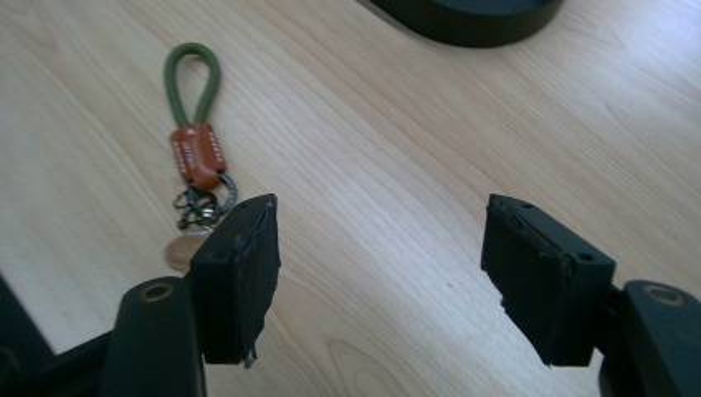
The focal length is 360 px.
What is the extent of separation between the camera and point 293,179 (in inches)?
8.50

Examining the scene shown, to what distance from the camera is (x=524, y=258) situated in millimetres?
80

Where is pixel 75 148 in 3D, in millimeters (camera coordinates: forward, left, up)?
(222, 171, 31)

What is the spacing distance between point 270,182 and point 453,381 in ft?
0.482

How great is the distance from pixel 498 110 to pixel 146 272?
0.766 feet

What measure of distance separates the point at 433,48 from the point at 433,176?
0.096 metres

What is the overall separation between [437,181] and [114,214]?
0.626ft

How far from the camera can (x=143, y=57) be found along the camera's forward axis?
24.5cm

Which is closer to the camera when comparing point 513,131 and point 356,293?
point 356,293

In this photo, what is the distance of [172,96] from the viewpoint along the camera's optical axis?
22.4 cm

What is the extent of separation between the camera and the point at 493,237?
0.307 feet

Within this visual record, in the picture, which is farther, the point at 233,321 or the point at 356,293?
the point at 356,293

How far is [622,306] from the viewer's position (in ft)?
0.209

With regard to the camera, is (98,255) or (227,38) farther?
(227,38)

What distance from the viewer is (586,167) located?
220 mm

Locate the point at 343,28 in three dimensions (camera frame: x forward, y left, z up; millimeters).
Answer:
(253, 5, 120)

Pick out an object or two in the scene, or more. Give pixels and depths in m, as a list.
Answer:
- keychain (194, 124): 0.214 m

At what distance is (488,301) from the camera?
19.4 centimetres
